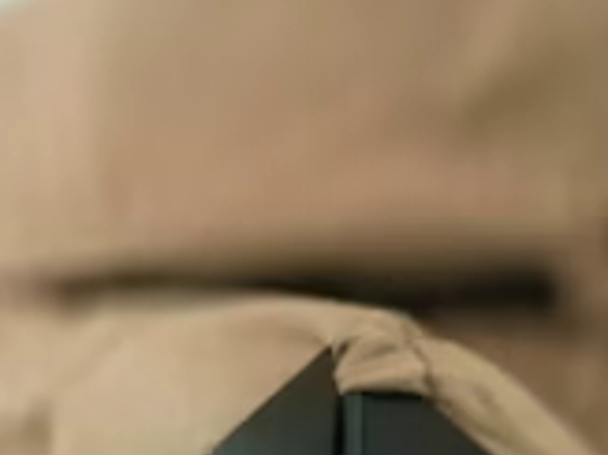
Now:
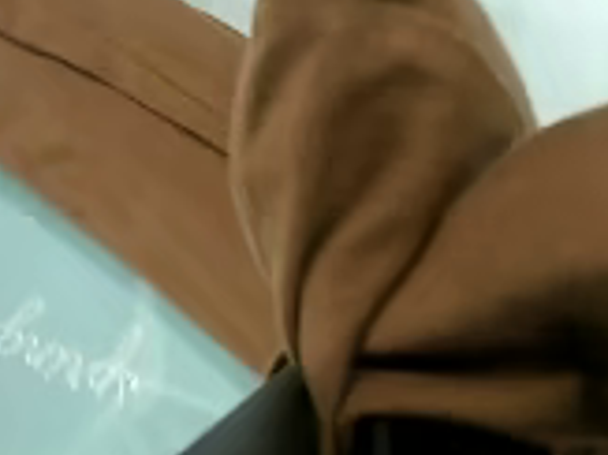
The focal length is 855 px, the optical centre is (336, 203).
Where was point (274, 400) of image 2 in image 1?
on the gripper
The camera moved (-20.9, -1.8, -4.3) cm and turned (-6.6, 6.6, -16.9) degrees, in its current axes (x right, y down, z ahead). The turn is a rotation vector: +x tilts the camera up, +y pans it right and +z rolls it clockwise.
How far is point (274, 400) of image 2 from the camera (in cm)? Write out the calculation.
Same point in image 1: it moves with the camera, so can't triangulate
Depth by eye ≈ 15.8 cm
